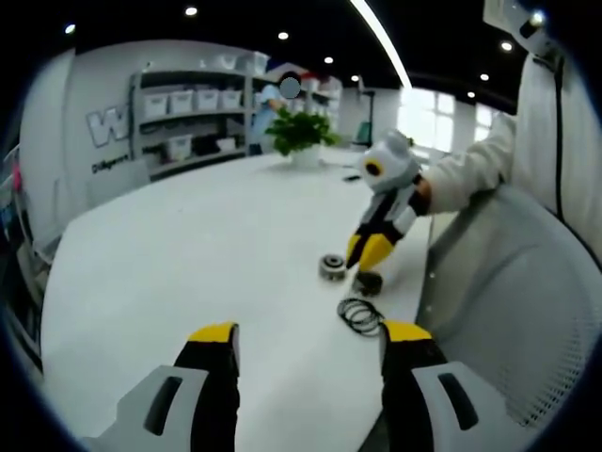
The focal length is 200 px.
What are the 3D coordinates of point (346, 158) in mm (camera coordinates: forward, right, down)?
(1296, 280, -496)

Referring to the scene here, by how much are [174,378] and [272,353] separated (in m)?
0.147

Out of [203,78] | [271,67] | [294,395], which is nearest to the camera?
[294,395]

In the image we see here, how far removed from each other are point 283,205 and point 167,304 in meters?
0.372

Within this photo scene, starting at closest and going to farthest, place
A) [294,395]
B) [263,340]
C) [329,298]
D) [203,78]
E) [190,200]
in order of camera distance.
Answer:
1. [294,395]
2. [263,340]
3. [329,298]
4. [190,200]
5. [203,78]

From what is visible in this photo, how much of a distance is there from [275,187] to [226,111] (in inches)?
77.64

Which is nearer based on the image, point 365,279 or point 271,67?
point 365,279

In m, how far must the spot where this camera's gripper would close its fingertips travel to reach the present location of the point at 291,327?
0.106

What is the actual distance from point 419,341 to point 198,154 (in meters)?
2.605

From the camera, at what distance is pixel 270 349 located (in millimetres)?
180

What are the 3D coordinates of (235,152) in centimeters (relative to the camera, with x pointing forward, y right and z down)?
(239.6, -93.0, -104.3)

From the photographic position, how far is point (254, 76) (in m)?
2.043

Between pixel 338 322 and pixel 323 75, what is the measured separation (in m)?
5.000

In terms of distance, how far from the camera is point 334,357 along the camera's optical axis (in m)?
0.174

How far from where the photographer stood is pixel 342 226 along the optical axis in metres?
0.426

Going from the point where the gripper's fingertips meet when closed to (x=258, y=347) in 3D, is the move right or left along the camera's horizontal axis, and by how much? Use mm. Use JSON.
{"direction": "left", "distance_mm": 53}

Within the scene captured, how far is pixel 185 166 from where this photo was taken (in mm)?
2213

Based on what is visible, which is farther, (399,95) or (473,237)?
(399,95)

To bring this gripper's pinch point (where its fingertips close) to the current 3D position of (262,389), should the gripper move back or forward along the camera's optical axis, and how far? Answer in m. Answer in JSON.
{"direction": "forward", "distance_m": 0.023}

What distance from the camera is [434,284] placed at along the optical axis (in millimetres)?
289

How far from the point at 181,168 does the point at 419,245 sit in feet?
8.926

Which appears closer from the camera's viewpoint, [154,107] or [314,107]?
[154,107]

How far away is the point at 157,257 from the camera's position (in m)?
0.299

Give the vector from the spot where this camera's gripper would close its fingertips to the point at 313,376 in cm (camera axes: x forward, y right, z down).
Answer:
(3.9, 0.4, 8.0)

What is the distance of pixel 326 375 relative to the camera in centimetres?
15.6

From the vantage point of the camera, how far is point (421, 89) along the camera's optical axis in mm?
3339

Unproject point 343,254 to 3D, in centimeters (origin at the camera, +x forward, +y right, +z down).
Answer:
(33.4, 6.4, 4.0)
